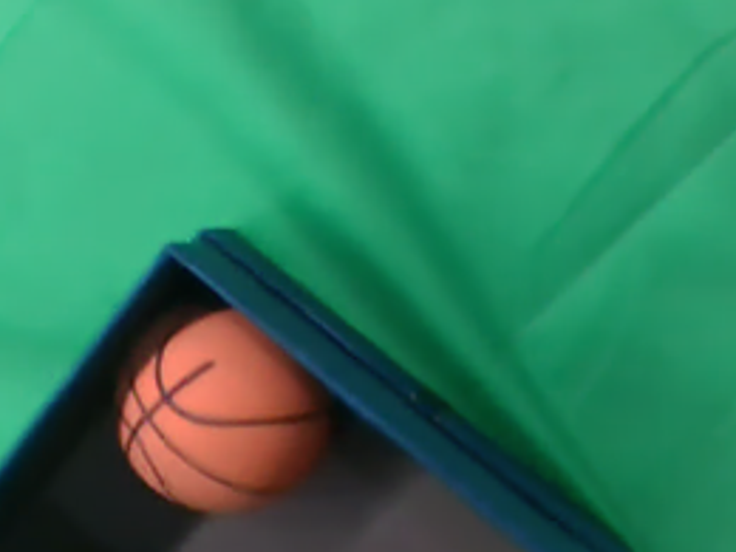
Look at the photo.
<question>Let's figure out how wide the orange basketball is.
Options: 9.2 centimetres | 16.6 centimetres | 5.1 centimetres | 30.1 centimetres</question>
<answer>5.1 centimetres</answer>
<question>Tell me how far into the scene the orange basketball sits, measured from the camera.
Options: 33.2 centimetres | 57.1 centimetres</question>
<answer>33.2 centimetres</answer>
